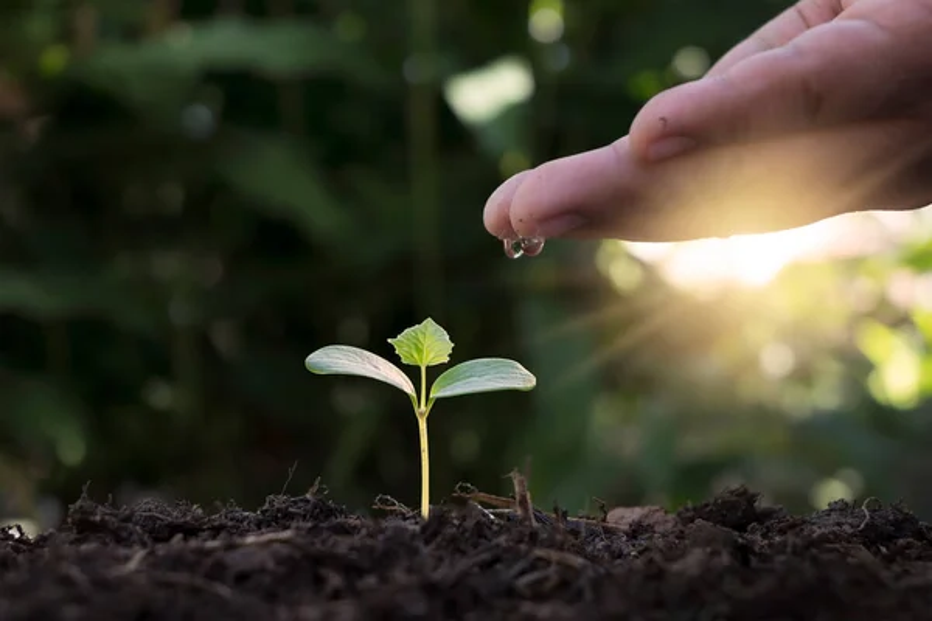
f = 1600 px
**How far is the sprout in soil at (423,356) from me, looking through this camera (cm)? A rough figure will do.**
34 cm or so.

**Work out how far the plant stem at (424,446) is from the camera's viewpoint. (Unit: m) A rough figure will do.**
The plant stem at (424,446) sits about 0.33 m away.

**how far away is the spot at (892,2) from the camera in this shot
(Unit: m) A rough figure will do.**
Roughly 0.29 m.

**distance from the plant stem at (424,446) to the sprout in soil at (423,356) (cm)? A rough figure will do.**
~2 cm

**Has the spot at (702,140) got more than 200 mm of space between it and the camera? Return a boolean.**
true

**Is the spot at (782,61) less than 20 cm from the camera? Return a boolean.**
false

